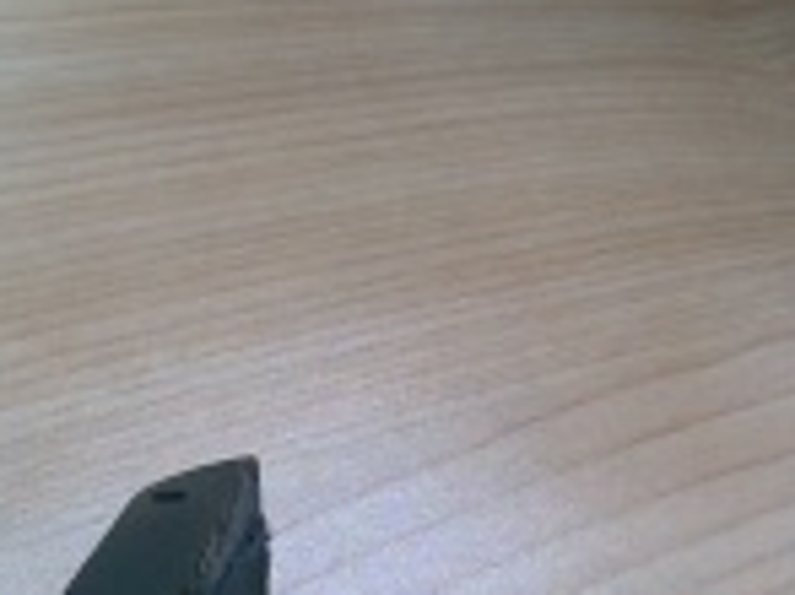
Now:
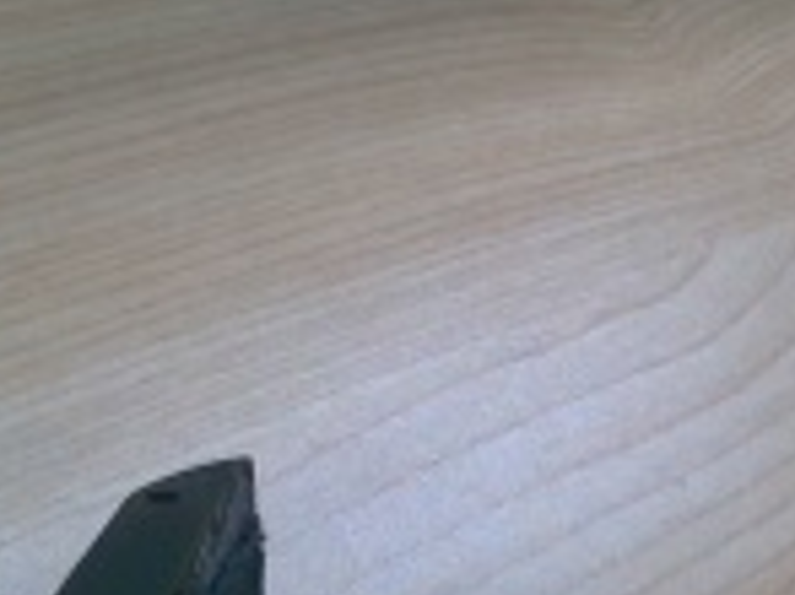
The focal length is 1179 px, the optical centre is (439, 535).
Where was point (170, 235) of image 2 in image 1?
[389, 224]
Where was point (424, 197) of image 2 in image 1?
[607, 218]
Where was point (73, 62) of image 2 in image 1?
[311, 64]
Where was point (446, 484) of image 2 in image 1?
[618, 472]
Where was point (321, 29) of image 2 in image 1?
[523, 61]
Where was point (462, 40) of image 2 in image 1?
[644, 85]
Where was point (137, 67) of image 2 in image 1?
[366, 75]
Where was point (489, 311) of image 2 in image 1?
[659, 325]
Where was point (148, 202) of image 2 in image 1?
[371, 194]
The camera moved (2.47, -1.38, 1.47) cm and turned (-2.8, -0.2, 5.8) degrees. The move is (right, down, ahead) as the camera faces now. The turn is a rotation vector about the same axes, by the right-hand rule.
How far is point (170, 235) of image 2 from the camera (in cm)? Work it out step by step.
In image 1: (389, 224)
Lens distortion: small
Corrected for the turn = (389, 224) rotated by (2.8, 0.2, -5.8) degrees = (358, 168)
Disparity in x = 358 − 170 = 188 px
Pixels from centre = 358 − 439 = -81 px
Depth = (focal length × move right − pixels from centre × move ahead) ÷ disparity = (1179 × 2.47 − (-81) × 1.47) ÷ 188 = (2912.13 − (-119.07)) ÷ 188 = 3031.2 ÷ 188 = 16.1 cm
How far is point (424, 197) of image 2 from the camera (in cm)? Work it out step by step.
In image 1: (607, 218)
Lens distortion: small
Corrected for the turn = (607, 218) rotated by (2.8, 0.2, -5.8) degrees = (577, 139)
Disparity in x = 577 − 424 = 153 px
Pixels from centre = 577 − 439 = 138 px
Depth = (focal length × move right − pixels from centre × move ahead) ÷ disparity = (1179 × 2.47 − 138 × 1.47) ÷ 153 = (2912.13 − 202.86) ÷ 153 = 2709.27 ÷ 153 = 17.7 cm
